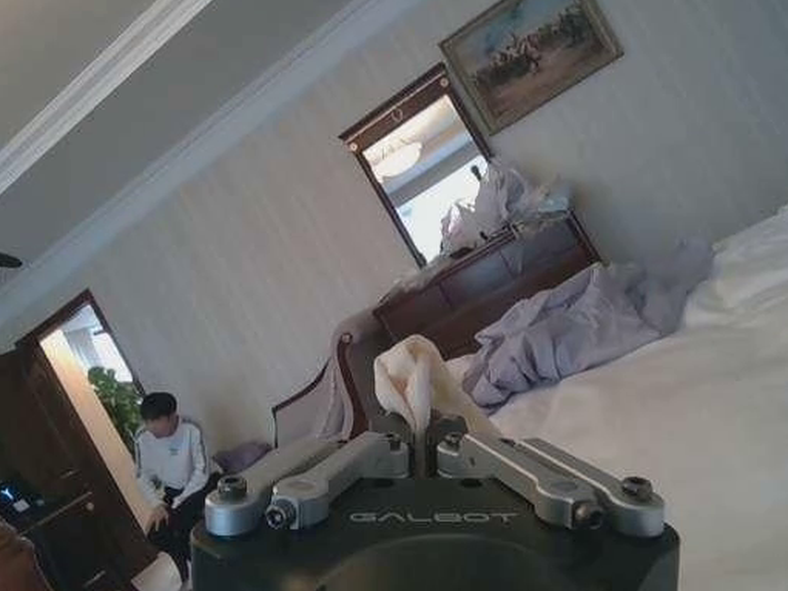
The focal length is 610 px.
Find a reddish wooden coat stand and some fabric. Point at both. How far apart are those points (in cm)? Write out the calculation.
Reddish wooden coat stand: at (0, 579), depth ≈ 76.7 cm
Fabric: at (171, 460), depth ≈ 370.0 cm
Gap in the image plane ≈ 107.3 cm
Depth gap = 370.0 − 76.7 = 293.3 cm
Total distance = √(gap in the image plane² + depth gap²) = √(107.3² + 293.3²) = 312.3 cm
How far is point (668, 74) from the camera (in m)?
3.102
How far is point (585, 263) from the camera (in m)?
2.881
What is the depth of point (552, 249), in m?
2.935
